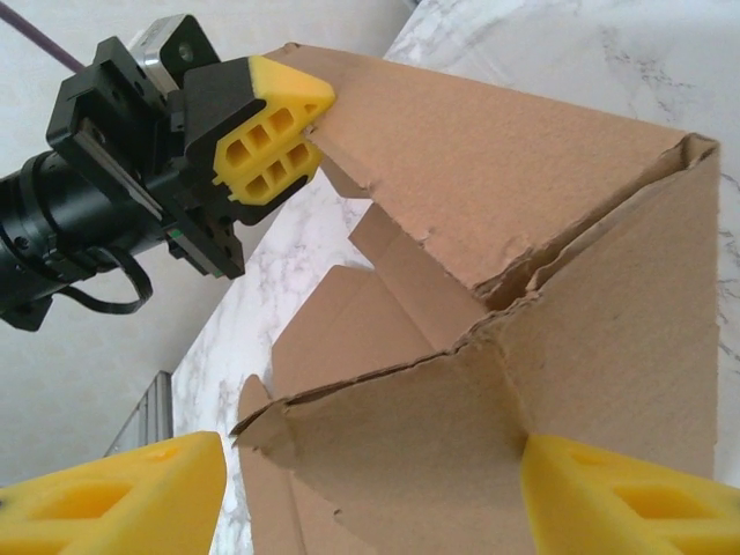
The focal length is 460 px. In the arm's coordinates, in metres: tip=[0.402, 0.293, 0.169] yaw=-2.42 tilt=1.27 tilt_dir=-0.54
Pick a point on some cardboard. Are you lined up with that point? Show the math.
Cardboard: pixel (538, 231)
Where the gripper would land if it went straight down: (446, 483)
Offset right in the picture ≈ 0.048 m
Offset up in the picture ≈ 0.029 m
Picture right, in the arm's axes = (cos(yaw), sin(yaw)) = (cos(-2.42), sin(-2.42)) = (-0.751, -0.661)
Picture up, in the arm's axes = (-sin(yaw), cos(yaw)) = (0.661, -0.751)
Move = offset right × picture right + offset up × picture up = 0.048 × (-0.751, -0.661) + 0.029 × (0.661, -0.751) = (-0.017, -0.054) m
Target = tip + move = (0.402, 0.293) + (-0.017, -0.054) = (0.385, 0.239) m
Length of the move = √((-0.017)² + (-0.054)²) = 0.057 m
Lined up (within 0.02 m)? 0.057 ≥ 0.02, so no
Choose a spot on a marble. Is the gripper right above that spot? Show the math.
Marble: pixel (649, 60)
Where the gripper would land if it went straight down: (446, 483)
Offset right in the picture ≈ 0.101 m
Offset up in the picture ≈ 0.255 m
Picture right, in the arm's axes = (cos(yaw), sin(yaw)) = (cos(-2.42), sin(-2.42)) = (-0.751, -0.661)
Picture up, in the arm's axes = (-sin(yaw), cos(yaw)) = (0.661, -0.751)
Move = offset right × picture right + offset up × picture up = 0.101 × (-0.751, -0.661) + 0.255 × (0.661, -0.751) = (0.093, -0.258) m
Target = tip + move = (0.402, 0.293) + (0.093, -0.258) = (0.495, 0.035) m
Length of the move = √(0.093² + (-0.258)²) = 0.274 m
Lined up (within 0.02 m)? 0.274 ≥ 0.02, so no
